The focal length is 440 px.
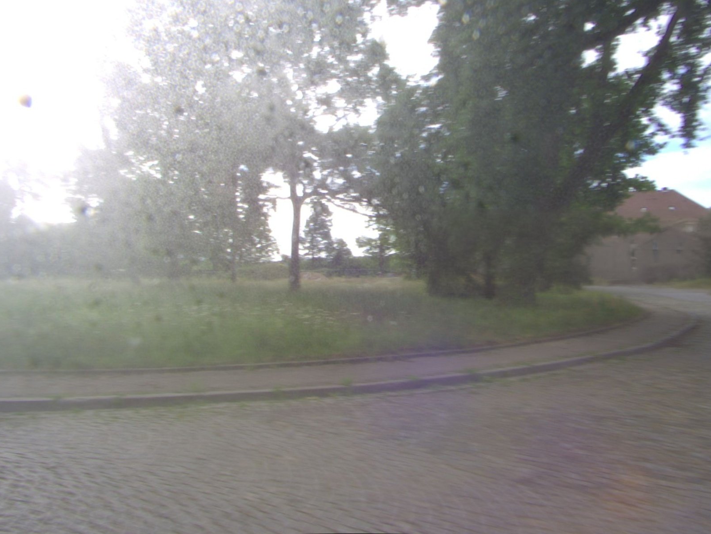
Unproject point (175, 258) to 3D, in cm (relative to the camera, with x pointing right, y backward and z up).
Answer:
(-1555, -3766, 67)

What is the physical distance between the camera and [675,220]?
80.2m

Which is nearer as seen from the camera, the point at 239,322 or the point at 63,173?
the point at 239,322

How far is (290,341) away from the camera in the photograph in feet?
26.1

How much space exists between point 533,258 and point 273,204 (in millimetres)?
16558

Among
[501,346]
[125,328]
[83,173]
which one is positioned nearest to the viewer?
[125,328]

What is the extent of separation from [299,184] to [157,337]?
20348 millimetres

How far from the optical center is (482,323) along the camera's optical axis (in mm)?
10372

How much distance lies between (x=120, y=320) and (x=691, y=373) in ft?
32.6

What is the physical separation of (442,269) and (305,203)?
8.02 metres

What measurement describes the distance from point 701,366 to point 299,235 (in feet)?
61.2

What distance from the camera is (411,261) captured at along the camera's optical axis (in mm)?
49844

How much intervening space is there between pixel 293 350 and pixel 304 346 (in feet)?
0.88

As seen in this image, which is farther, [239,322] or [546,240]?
[546,240]

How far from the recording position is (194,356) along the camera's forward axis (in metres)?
7.32

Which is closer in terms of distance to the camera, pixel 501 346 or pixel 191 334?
pixel 191 334

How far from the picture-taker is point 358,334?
27.6ft

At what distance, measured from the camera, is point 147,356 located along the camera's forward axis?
23.1 feet

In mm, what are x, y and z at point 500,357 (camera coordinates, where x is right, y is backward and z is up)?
(2649, -7948, -1591)

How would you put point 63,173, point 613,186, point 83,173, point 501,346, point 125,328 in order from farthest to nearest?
point 63,173, point 83,173, point 613,186, point 501,346, point 125,328

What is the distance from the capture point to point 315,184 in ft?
77.8

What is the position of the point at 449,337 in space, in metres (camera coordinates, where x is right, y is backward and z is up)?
(1.88, -8.75, -1.36)

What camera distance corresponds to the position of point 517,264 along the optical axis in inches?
575
